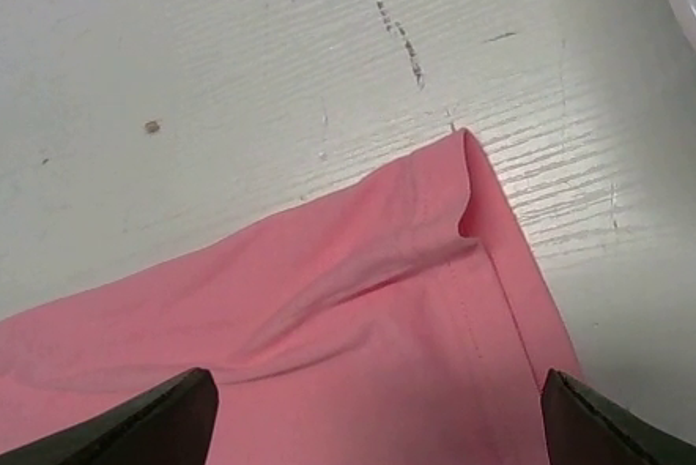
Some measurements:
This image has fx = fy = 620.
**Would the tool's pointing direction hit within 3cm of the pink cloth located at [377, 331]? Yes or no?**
No.

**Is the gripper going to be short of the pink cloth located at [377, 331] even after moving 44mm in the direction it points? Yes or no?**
Yes.

